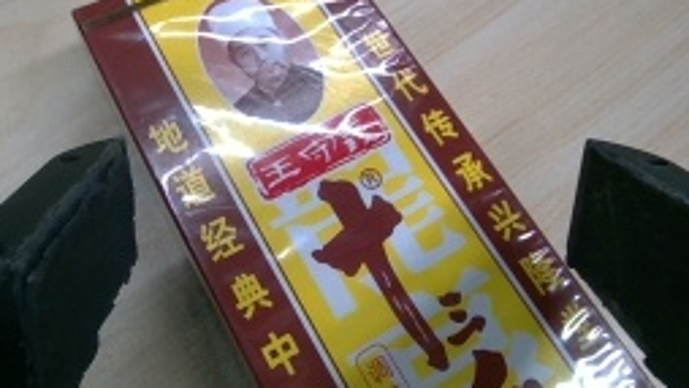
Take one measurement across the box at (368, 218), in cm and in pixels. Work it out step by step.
Real size: about 5.8 cm
Edge pixels: (225, 322), (476, 141)
Size in pixels = sqrt((476 - 225)^2 + (322 - 141)^2) = 309 px
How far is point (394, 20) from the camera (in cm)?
15.6
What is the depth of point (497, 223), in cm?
10.7
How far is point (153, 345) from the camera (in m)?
0.12
